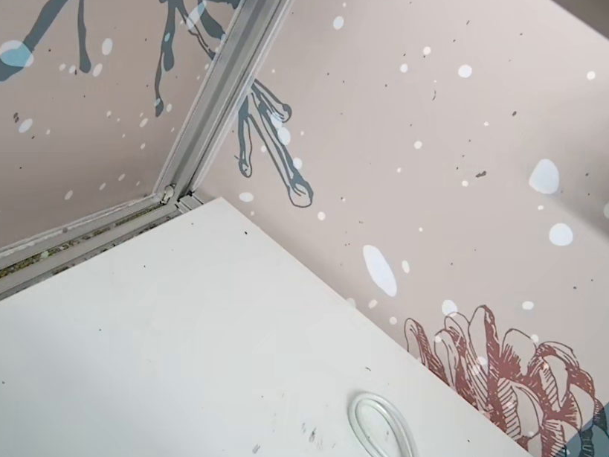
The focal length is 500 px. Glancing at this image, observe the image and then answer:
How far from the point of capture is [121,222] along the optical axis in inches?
22.58

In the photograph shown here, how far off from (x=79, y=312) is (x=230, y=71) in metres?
0.33

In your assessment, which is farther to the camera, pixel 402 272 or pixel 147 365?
pixel 402 272

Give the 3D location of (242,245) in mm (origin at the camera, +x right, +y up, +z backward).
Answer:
(-75, -18, -583)

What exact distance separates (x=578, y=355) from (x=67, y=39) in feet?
1.94

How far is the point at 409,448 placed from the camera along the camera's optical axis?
465mm

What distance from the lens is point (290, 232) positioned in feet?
2.12

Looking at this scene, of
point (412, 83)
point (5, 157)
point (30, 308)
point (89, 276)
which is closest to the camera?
point (30, 308)

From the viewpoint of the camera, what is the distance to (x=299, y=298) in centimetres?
56.3

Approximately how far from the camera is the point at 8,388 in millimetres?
302

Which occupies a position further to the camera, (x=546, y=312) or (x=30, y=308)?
(x=546, y=312)

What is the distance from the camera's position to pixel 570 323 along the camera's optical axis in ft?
1.89

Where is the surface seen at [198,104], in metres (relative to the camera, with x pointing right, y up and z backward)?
(-0.131, 0.141, -0.599)

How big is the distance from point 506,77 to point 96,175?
0.44 m

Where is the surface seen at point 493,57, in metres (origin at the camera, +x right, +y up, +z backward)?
(0.193, 0.166, -0.531)

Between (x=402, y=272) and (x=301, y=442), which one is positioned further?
(x=402, y=272)

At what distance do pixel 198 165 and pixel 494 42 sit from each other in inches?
14.44

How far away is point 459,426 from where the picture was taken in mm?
551

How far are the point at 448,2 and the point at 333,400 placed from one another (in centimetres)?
39.2

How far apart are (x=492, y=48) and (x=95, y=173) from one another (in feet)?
1.40

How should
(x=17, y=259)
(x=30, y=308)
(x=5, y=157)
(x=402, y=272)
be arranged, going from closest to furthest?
(x=30, y=308) < (x=5, y=157) < (x=17, y=259) < (x=402, y=272)

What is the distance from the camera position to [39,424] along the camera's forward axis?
0.30m

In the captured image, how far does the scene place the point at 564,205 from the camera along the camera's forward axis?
0.55 m
